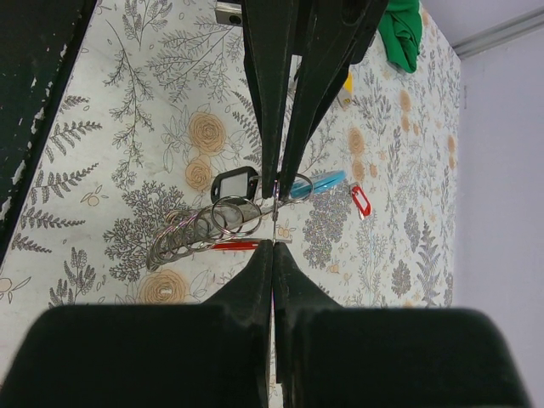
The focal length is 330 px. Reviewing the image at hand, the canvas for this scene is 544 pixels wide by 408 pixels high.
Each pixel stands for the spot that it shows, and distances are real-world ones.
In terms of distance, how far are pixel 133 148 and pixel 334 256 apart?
10.42 inches

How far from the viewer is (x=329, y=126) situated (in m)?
0.427

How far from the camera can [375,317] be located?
0.034 meters

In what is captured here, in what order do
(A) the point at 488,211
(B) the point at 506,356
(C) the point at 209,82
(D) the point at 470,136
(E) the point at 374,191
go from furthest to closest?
1. (D) the point at 470,136
2. (A) the point at 488,211
3. (E) the point at 374,191
4. (C) the point at 209,82
5. (B) the point at 506,356

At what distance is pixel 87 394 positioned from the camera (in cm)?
2.9

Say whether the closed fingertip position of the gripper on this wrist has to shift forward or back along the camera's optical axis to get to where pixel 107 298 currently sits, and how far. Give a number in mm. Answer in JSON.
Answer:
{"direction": "forward", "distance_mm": 91}

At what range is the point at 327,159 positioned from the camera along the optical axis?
0.419 m

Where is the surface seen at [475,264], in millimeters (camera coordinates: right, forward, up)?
(405, 666, -115)

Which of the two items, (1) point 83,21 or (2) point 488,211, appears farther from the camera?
(2) point 488,211

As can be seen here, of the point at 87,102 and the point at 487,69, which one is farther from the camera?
the point at 487,69

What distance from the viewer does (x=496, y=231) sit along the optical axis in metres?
0.653

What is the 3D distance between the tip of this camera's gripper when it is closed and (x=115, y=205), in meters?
0.156

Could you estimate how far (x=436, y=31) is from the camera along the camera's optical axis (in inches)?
27.35

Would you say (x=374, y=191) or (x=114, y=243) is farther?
(x=374, y=191)

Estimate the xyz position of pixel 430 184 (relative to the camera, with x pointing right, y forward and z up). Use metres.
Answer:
(0.290, 0.619, 0.044)

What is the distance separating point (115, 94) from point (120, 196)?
79mm

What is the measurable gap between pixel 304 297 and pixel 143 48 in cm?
26.8

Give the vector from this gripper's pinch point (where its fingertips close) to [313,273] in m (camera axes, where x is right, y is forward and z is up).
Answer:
(0.045, 0.239, -0.058)

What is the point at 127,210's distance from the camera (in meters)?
0.254

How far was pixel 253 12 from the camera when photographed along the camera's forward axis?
11.2 cm

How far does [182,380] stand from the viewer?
30mm

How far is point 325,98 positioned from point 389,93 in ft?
1.410

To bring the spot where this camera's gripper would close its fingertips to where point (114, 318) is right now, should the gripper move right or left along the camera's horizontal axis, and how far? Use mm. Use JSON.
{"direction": "left", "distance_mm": 16}

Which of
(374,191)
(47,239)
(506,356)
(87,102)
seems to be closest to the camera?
(506,356)

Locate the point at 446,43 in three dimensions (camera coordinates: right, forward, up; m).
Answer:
(0.380, 0.728, 0.363)

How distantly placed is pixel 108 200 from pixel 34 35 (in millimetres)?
119

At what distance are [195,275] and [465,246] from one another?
0.614m
